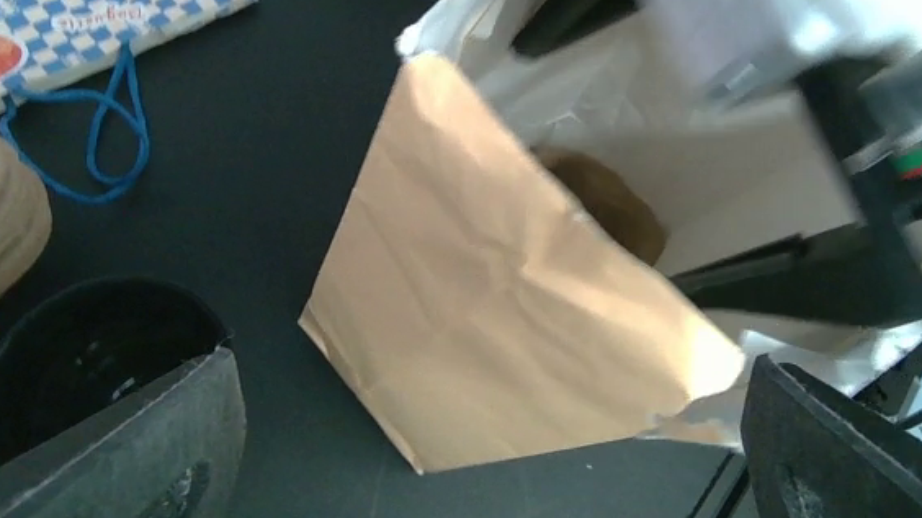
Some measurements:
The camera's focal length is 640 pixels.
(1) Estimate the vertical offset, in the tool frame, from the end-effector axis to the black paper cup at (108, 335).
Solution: Down by 12.3 cm.
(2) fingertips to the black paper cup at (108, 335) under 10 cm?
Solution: No.
